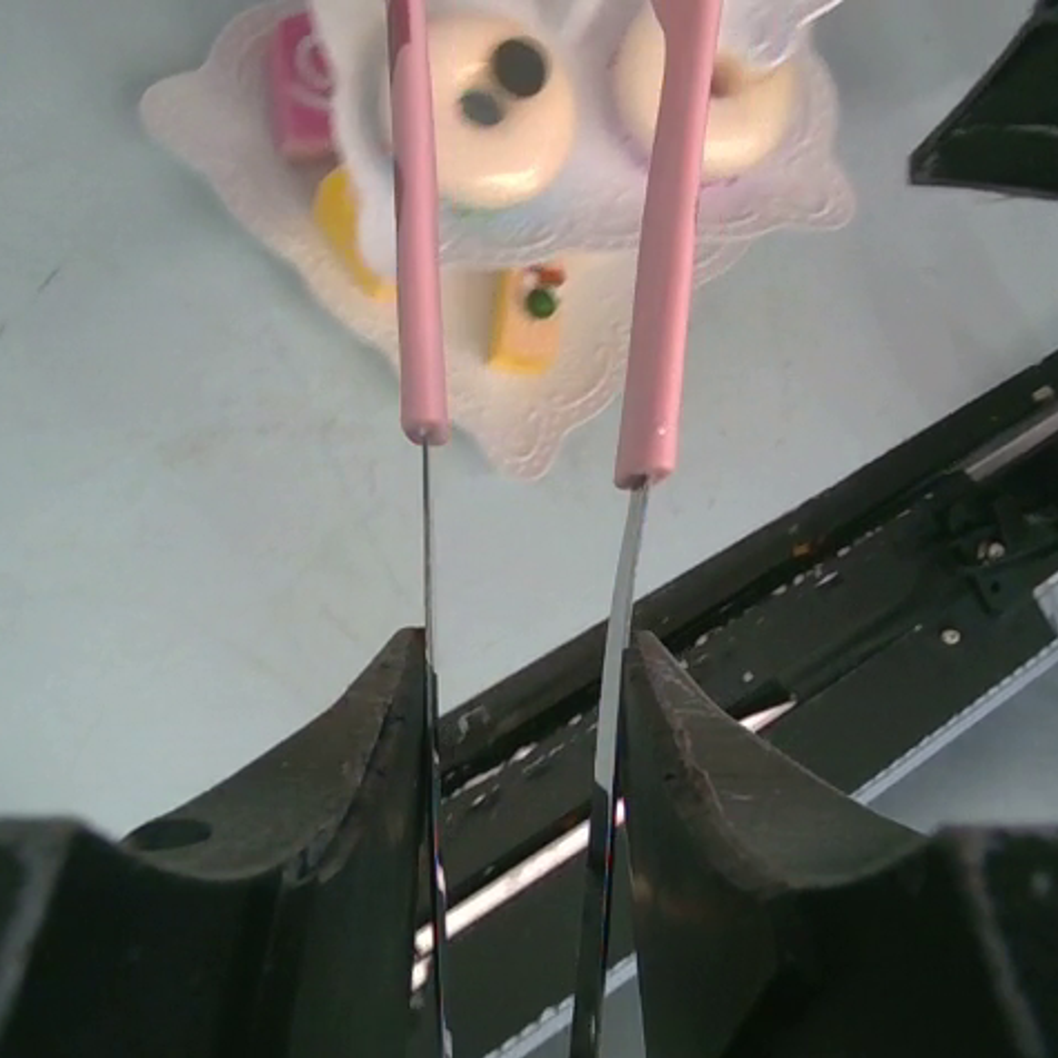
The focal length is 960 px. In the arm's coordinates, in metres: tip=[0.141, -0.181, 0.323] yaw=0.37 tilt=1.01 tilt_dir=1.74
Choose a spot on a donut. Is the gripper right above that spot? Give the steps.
Donut: at (753, 94)
Where the gripper would land: (335, 637)
Gap right in the image: about 0.130 m
Gap up in the image: about 0.196 m
Image right, in the arm's axes = (cos(yaw), sin(yaw)) = (cos(0.37), sin(0.37)) = (0.932, 0.362)
Image up, in the arm's axes = (-sin(yaw), cos(yaw)) = (-0.362, 0.932)
Move = gap right * image right + gap up * image up = 0.130 * (0.932, 0.362) + 0.196 * (-0.362, 0.932) = (0.050, 0.230) m
New position = tip + move = (0.141, -0.181) + (0.050, 0.230) = (0.191, 0.049) m
Length of the move = sqrt(0.050^2 + 0.230^2) = 0.235 m
Lined up (within 0.02 m)? 0.235 >= 0.02, so no
